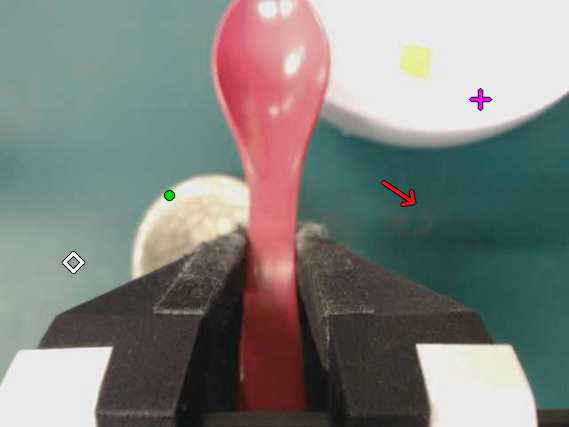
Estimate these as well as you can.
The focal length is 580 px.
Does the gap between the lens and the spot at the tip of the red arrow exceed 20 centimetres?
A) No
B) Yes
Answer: B) Yes
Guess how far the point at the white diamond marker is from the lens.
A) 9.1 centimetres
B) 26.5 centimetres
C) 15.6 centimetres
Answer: B) 26.5 centimetres
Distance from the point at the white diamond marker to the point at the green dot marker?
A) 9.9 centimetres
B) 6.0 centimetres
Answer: B) 6.0 centimetres
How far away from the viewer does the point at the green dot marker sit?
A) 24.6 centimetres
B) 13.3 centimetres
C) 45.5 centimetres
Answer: A) 24.6 centimetres
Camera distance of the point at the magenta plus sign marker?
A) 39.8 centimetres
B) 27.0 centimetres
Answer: B) 27.0 centimetres
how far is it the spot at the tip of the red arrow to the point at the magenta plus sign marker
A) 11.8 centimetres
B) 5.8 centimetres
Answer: B) 5.8 centimetres
